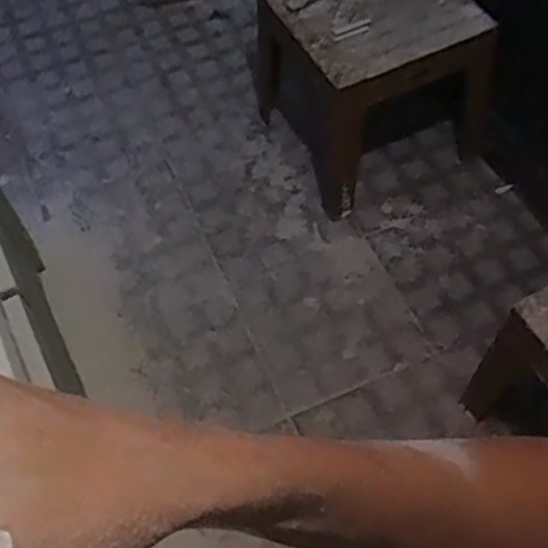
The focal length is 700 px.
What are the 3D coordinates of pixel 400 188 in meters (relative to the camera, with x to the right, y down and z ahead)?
(0.336, -0.225, 1.845)

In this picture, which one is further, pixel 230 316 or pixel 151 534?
pixel 230 316

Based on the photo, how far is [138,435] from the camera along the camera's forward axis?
0.740 feet

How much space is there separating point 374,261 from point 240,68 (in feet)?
2.526

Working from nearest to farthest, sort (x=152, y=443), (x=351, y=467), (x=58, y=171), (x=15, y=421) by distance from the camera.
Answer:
(x=15, y=421), (x=152, y=443), (x=351, y=467), (x=58, y=171)

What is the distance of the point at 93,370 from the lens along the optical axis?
1.690 meters

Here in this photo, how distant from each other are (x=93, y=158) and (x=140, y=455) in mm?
1905

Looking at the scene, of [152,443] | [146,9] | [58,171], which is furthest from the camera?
[146,9]

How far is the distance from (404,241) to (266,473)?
1.629m

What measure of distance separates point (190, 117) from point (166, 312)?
27.07 inches

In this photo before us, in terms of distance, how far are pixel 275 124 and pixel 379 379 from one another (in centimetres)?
81.2

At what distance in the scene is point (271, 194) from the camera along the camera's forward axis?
75.92 inches

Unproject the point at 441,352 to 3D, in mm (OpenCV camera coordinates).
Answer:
(403, 189, 1665)

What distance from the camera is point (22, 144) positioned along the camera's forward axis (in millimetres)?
2009

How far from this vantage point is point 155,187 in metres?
2.003

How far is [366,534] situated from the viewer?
0.287 meters

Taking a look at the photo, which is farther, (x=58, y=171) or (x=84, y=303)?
(x=58, y=171)

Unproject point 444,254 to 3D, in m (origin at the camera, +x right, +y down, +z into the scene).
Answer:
(0.446, -0.050, 1.816)

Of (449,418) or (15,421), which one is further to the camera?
(449,418)

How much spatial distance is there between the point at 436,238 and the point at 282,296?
1.420 feet

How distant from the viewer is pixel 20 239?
177.7cm

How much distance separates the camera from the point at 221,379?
5.508 feet

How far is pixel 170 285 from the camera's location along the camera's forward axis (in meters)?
1.793
